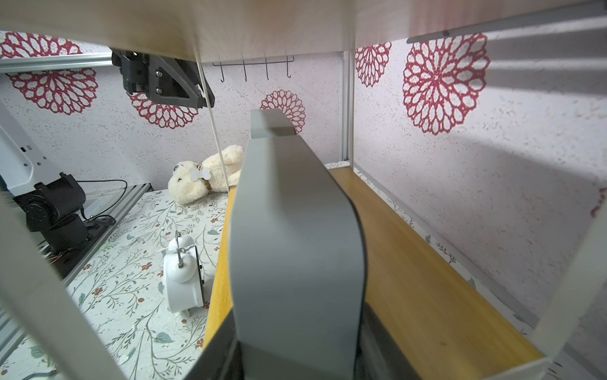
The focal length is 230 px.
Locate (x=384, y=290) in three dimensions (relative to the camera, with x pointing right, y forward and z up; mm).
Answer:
(62, 176, -73)

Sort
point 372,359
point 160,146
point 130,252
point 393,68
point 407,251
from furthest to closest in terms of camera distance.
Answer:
point 160,146, point 393,68, point 130,252, point 407,251, point 372,359

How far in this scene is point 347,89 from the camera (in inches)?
31.55

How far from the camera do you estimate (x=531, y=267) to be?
1.117 feet

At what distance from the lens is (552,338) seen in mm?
127

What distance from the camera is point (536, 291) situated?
337 millimetres

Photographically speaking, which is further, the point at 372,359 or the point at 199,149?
the point at 199,149

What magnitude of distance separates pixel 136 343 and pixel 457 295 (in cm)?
40.7

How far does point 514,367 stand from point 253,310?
0.526 feet

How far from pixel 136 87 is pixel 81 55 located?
21.43 inches

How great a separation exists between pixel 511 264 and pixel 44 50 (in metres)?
1.159

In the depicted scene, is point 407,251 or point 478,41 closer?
point 407,251

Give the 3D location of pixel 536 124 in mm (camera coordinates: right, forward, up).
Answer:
(318, 308, 84)

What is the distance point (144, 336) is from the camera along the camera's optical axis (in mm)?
330

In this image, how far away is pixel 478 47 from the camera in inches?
14.30

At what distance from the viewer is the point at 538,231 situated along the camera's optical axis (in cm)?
32.6

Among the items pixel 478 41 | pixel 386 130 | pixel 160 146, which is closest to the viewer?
pixel 478 41

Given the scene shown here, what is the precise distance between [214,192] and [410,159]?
568 mm

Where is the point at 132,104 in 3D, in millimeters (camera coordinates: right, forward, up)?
(-534, 695, 247)

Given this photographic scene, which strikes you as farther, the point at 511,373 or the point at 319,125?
the point at 319,125

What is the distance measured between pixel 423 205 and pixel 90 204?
3.147ft

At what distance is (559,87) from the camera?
0.280 metres

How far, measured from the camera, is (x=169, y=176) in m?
0.807
